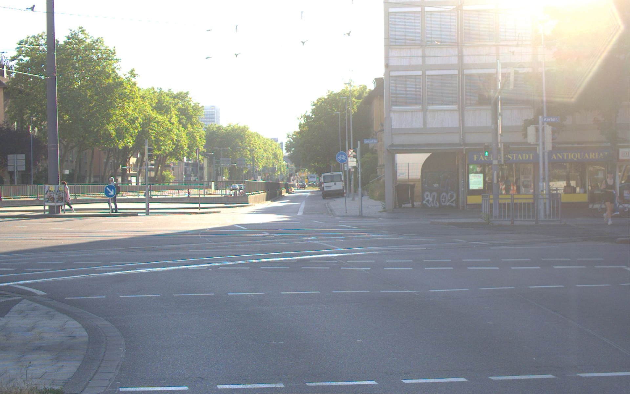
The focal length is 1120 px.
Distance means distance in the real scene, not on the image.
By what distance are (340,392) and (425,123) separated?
1877 inches

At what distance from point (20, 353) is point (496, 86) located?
46.9m

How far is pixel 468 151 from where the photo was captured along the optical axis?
5490cm

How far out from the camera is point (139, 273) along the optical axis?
18484 millimetres

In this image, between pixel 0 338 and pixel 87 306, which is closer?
pixel 0 338

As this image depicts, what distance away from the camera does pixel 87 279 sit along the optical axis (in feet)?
56.5

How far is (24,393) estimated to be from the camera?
714 centimetres

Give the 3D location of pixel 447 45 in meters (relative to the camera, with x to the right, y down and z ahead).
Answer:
(6.60, -7.18, 54.97)

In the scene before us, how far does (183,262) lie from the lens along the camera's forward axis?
68.1 feet

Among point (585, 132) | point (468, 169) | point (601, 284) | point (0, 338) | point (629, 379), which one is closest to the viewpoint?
point (629, 379)

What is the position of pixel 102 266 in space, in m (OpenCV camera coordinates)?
(-3.74, 1.30, 19.96)

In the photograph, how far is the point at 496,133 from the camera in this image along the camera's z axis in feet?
180

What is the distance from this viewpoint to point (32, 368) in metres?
8.97

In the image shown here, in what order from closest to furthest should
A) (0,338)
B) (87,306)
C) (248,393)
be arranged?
(248,393), (0,338), (87,306)

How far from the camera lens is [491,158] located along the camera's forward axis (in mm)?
53285

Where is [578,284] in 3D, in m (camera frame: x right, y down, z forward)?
(3.82, 1.30, 16.13)

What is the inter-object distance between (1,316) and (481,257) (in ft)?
35.2

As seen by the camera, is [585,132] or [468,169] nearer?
[585,132]

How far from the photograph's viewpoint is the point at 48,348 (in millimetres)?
10173

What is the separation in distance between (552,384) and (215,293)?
23.7ft

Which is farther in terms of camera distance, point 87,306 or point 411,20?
point 411,20

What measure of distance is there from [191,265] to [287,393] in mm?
11997

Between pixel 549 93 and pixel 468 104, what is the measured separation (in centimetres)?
443
